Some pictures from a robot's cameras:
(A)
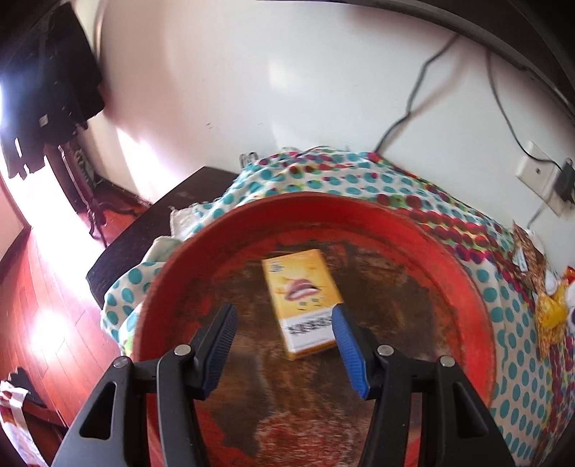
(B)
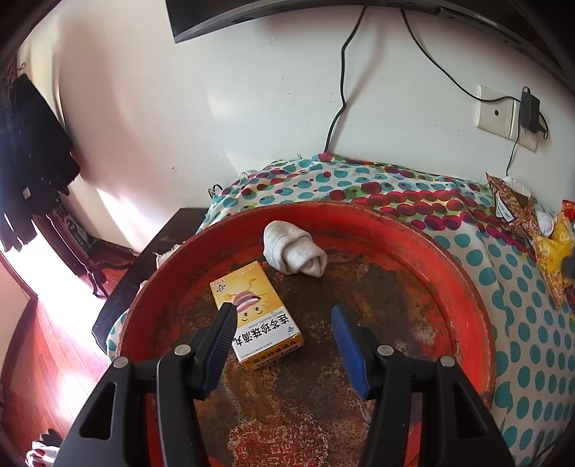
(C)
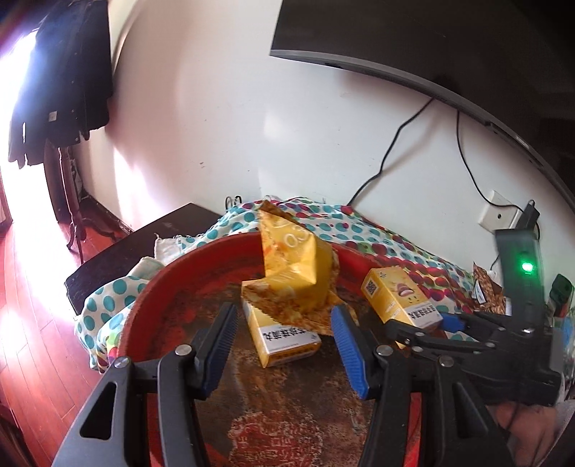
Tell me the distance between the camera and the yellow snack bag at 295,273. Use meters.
It's roughly 0.176 meters from the lens.
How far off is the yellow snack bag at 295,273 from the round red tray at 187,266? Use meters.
0.122 meters or so.
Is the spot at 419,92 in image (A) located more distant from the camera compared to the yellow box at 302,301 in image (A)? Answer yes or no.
yes
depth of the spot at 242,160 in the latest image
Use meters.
Roughly 0.541 meters.
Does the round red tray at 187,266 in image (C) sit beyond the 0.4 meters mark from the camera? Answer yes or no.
no
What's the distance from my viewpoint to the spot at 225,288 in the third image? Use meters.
The depth is 0.245 meters.
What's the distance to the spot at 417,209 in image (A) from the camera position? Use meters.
It's 0.297 meters away.
